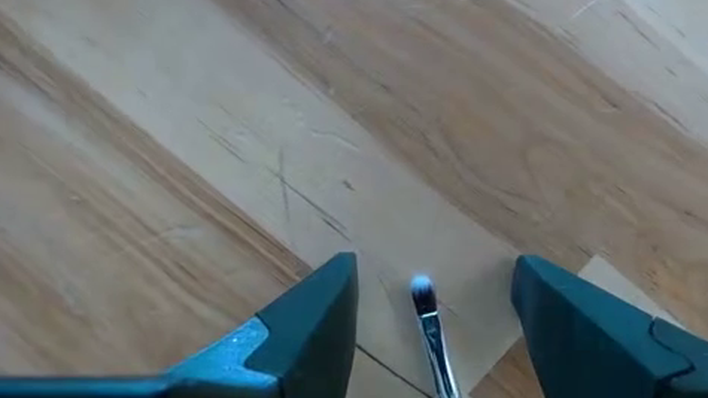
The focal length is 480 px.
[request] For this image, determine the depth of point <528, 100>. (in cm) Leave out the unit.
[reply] 8.9
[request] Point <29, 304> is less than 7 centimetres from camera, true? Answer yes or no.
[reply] no
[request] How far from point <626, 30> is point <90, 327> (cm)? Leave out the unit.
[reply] 12.8
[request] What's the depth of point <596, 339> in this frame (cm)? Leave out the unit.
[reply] 7.0
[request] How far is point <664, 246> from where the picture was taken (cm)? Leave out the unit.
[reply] 8.8
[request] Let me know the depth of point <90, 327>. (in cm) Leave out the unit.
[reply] 11.5
